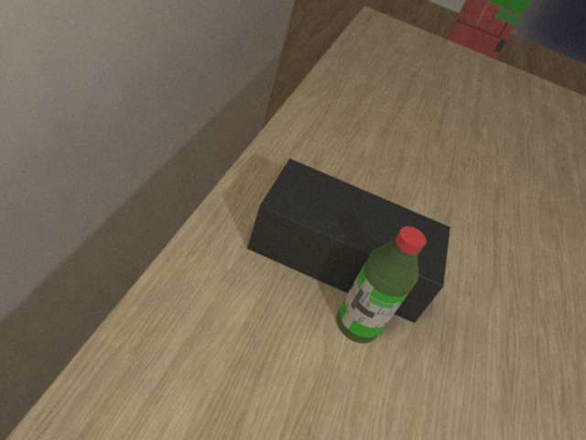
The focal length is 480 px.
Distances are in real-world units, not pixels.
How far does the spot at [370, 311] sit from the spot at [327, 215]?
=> 14.2 cm.
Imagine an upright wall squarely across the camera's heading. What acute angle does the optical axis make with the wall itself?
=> 47 degrees.
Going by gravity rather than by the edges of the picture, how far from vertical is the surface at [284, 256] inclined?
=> 0 degrees.
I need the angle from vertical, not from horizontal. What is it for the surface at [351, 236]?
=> 90 degrees.
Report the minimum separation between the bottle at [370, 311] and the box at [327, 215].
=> 0.9 cm.
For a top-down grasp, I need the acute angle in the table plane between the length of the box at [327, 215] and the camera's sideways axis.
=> 19 degrees.
